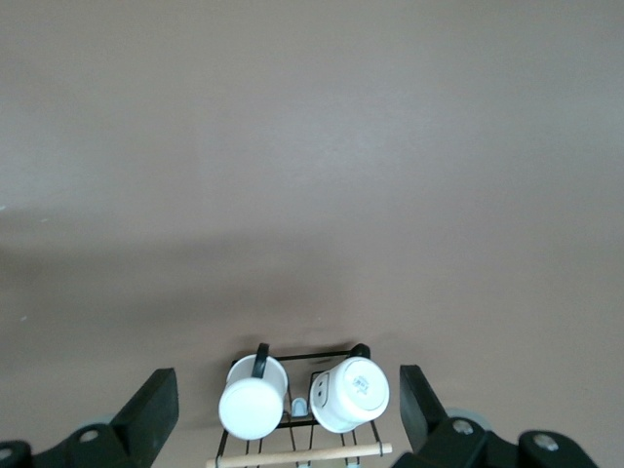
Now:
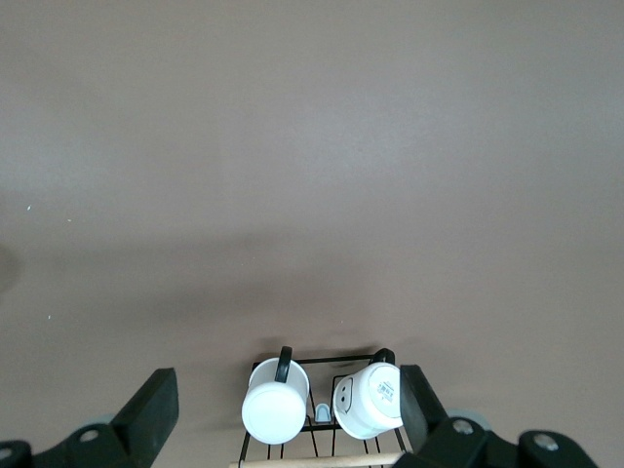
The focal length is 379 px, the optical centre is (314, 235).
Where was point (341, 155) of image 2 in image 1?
[317, 155]
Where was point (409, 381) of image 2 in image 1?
on the gripper
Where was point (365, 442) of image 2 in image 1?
[342, 435]
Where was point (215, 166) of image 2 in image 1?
[192, 165]
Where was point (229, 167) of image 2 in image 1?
[206, 166]
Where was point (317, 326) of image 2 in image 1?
[295, 323]
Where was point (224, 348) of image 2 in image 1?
[203, 346]
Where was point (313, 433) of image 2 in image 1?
[291, 429]
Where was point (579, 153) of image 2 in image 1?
[545, 153]
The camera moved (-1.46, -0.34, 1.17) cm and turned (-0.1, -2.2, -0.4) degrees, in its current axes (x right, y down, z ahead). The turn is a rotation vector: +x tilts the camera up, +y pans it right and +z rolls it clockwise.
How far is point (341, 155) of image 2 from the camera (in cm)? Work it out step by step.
In image 1: (317, 155)
Lens distortion: small
Corrected for the turn = (317, 155) rotated by (0.1, 2.2, 0.4) degrees = (332, 154)
Parallax in x = 332 - 341 = -9 px, too small to triangulate
Depth ≈ 60.0 cm
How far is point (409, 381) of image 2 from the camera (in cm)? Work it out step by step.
In image 1: it moves with the camera, so can't triangulate
Depth ≈ 13.4 cm
